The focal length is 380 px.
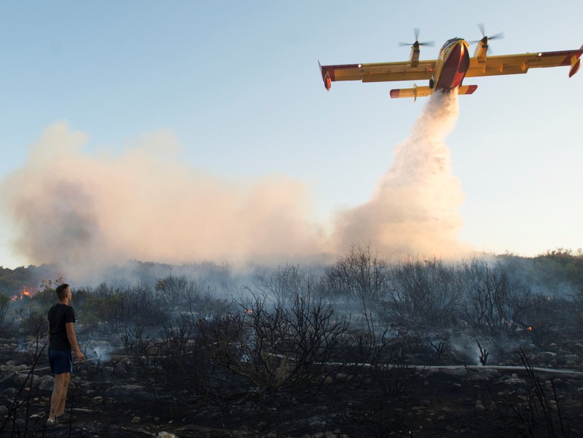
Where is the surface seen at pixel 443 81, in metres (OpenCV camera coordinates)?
(7.82, -7.05, 19.59)

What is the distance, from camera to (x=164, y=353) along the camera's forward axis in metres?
7.68

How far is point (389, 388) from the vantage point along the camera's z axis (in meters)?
5.86

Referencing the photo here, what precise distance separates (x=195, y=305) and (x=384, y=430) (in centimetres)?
1915

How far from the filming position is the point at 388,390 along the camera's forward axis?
243 inches

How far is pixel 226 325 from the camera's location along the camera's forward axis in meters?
6.31

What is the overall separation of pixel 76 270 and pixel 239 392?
34175 mm

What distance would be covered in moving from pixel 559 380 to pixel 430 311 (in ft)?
25.9

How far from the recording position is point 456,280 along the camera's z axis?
1935 cm

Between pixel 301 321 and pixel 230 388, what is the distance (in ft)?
4.96

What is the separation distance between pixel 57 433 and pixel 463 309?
14.3 metres

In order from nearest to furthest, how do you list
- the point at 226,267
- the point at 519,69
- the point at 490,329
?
the point at 490,329 < the point at 519,69 < the point at 226,267

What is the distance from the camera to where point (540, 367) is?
787 centimetres

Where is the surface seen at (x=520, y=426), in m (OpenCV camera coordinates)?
(2.65, 2.40, 4.42)

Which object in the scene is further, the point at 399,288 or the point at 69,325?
the point at 399,288

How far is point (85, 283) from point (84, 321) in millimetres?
18536

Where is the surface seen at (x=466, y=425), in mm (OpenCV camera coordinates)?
(2166, 2547, 4728)

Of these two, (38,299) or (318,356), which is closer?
(318,356)

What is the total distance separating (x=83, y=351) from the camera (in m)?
10.5

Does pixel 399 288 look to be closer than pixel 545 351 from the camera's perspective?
No

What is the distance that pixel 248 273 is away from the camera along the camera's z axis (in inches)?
1279

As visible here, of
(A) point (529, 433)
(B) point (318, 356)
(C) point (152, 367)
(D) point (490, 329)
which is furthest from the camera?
(D) point (490, 329)

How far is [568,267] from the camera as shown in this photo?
20.6m
